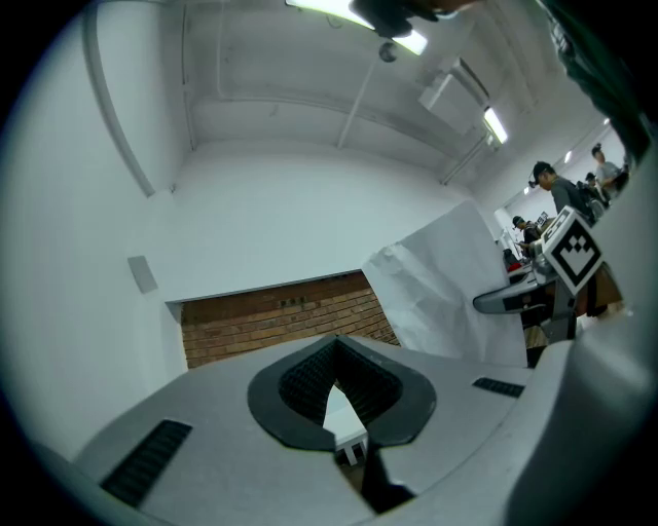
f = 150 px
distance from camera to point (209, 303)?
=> 33.5 in
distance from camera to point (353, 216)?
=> 51.3 in
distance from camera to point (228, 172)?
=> 43.0 in
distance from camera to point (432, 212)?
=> 71.5 in
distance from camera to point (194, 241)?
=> 32.1 in
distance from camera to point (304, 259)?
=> 40.2 in
